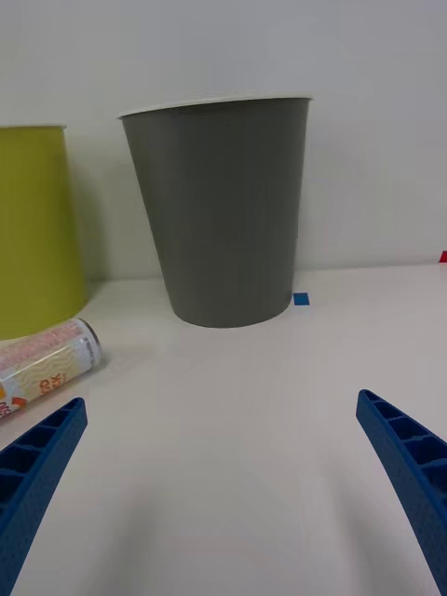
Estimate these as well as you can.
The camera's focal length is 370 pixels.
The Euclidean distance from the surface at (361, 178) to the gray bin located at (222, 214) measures 10 inches.
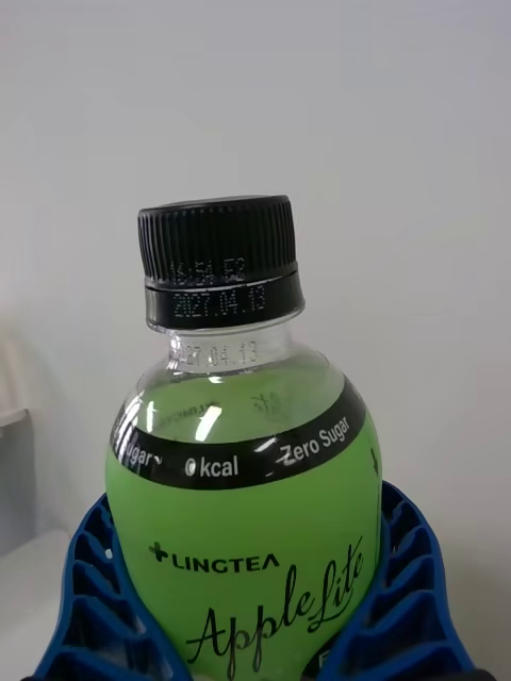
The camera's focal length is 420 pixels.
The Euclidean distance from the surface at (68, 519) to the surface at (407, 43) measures 37 inches.
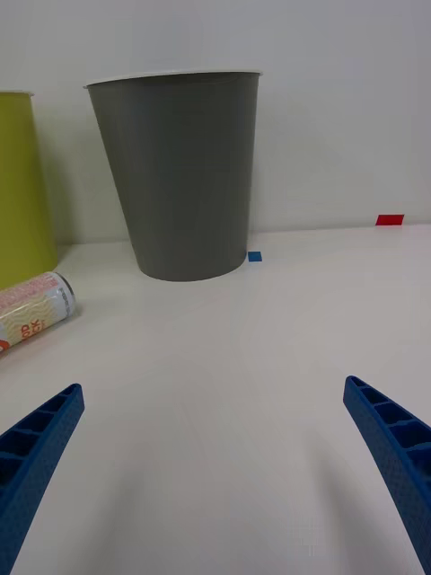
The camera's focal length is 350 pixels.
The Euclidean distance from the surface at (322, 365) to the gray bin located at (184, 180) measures 9 inches.
